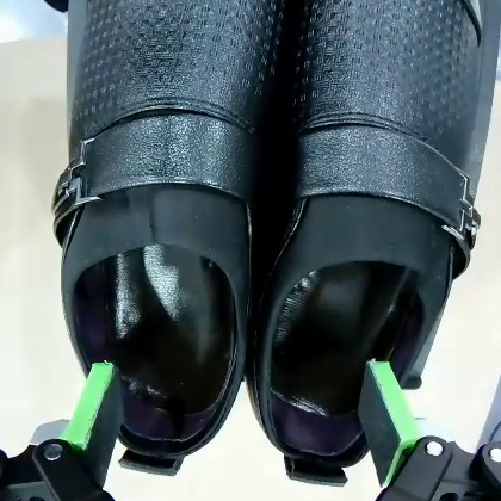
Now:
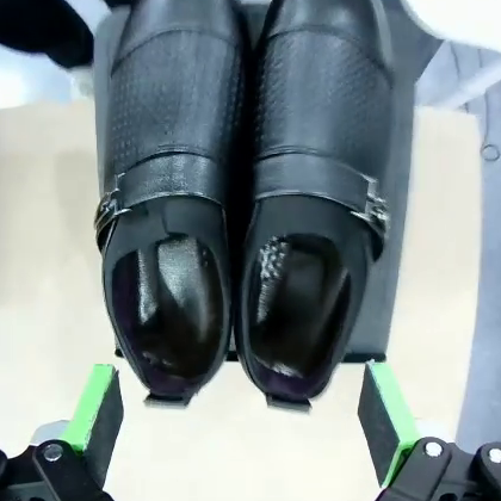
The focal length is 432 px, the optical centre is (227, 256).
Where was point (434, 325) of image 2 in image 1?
[469, 333]
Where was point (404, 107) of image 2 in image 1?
[489, 76]
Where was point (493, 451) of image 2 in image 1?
on the gripper
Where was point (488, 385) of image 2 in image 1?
hidden
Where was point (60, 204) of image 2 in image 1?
[29, 164]
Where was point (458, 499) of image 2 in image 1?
on the gripper
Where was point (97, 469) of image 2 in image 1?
on the gripper
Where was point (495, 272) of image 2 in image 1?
out of view
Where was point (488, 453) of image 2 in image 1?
on the gripper
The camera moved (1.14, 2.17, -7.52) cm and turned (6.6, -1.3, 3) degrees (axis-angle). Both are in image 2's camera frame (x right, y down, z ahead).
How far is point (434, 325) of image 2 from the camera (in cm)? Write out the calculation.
Same point in image 1: (469, 333)
Lens distortion: too large to triangulate
Depth: about 36.8 cm
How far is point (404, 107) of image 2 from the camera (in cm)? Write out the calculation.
Same point in image 1: (489, 76)
Lens distortion: too large to triangulate
Depth: about 24.8 cm
